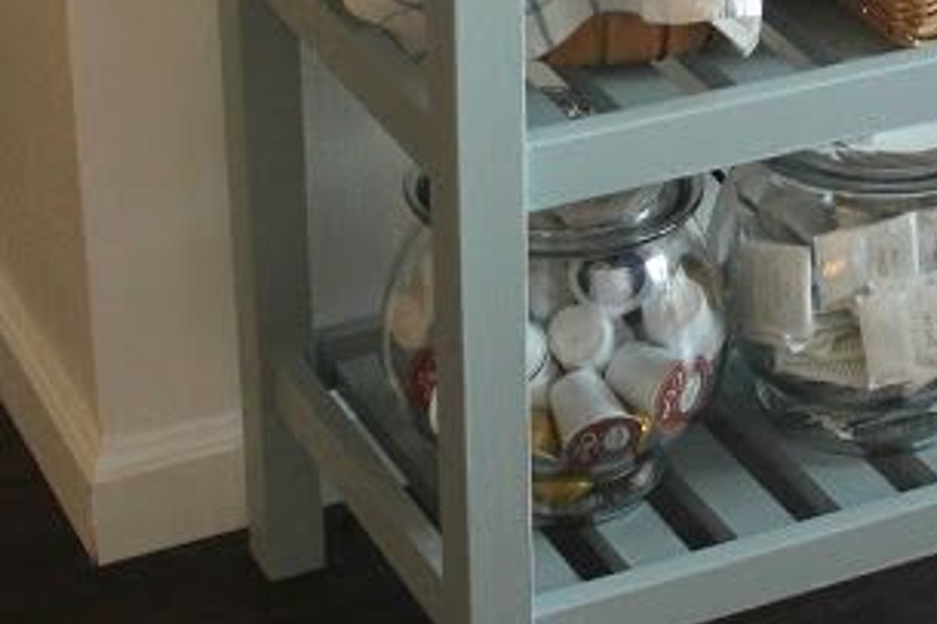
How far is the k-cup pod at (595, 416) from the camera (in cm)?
266.2
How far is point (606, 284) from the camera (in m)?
2.68
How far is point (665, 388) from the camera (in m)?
2.69
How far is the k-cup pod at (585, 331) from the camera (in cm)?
267.1
